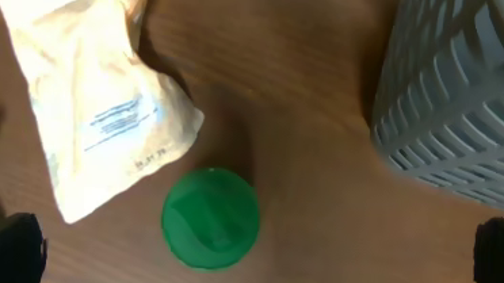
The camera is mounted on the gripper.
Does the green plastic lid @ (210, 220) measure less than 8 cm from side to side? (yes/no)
yes
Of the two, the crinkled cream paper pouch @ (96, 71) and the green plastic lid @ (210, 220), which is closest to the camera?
the green plastic lid
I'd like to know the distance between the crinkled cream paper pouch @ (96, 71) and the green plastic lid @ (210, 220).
~0.161 m
